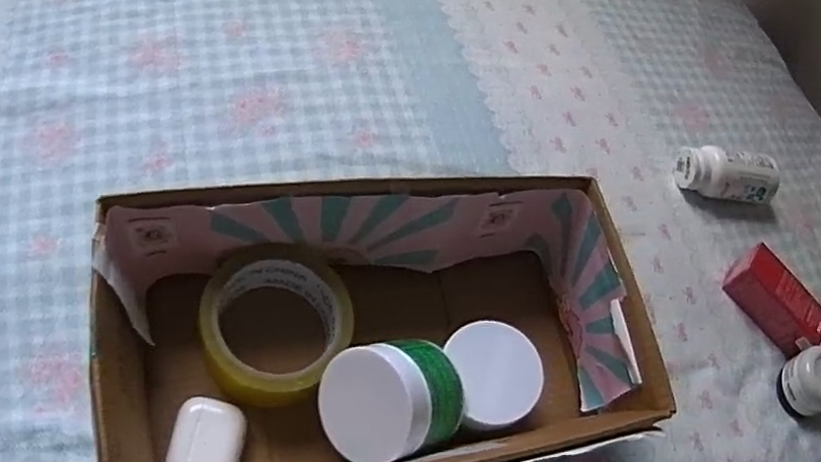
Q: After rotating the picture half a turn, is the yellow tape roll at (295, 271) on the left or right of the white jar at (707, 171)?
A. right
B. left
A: A
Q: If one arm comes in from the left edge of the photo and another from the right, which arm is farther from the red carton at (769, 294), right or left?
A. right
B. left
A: B
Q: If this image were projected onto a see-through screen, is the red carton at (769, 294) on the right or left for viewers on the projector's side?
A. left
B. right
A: B
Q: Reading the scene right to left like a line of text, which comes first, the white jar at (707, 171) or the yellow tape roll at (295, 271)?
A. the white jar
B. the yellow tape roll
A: A
